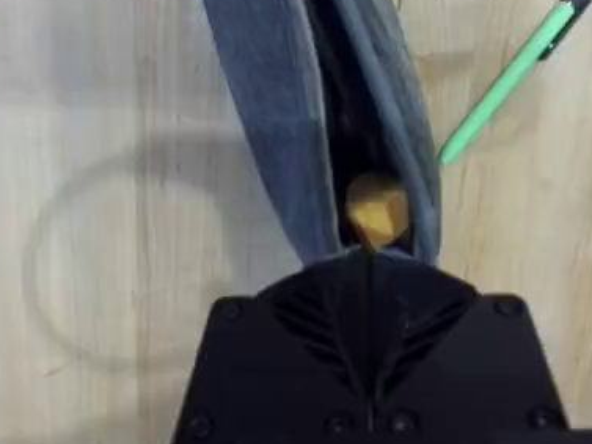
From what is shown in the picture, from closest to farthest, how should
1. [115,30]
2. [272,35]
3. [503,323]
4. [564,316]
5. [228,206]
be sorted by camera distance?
1. [503,323]
2. [272,35]
3. [115,30]
4. [228,206]
5. [564,316]

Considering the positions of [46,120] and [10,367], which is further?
[10,367]

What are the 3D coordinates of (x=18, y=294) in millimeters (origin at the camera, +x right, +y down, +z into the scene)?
(-146, 38, 323)

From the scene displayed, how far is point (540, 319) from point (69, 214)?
288 millimetres

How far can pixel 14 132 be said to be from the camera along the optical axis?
0.30 metres

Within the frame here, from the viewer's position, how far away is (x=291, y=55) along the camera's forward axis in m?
0.22

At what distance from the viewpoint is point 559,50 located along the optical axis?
1.056 ft

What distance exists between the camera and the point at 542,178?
1.110 feet

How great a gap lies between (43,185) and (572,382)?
1.139 feet

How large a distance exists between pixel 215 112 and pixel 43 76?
8.4cm

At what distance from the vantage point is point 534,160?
335mm

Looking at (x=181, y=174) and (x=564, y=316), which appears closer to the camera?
(x=181, y=174)

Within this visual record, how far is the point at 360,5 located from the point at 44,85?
0.559 feet

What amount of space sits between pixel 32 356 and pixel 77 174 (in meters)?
0.10

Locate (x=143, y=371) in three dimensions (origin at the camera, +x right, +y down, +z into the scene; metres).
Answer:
(-0.086, 0.085, 0.340)

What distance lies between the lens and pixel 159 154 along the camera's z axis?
31.4 centimetres

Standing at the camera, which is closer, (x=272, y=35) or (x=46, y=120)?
(x=272, y=35)

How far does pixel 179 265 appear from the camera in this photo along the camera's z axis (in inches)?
12.93

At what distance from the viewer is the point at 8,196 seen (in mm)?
312

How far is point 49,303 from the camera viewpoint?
1.070ft

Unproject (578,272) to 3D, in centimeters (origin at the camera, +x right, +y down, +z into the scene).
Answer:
(18.4, 3.3, 35.5)

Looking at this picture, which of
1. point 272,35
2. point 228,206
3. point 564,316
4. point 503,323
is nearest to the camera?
point 503,323

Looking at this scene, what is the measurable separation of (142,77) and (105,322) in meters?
0.14
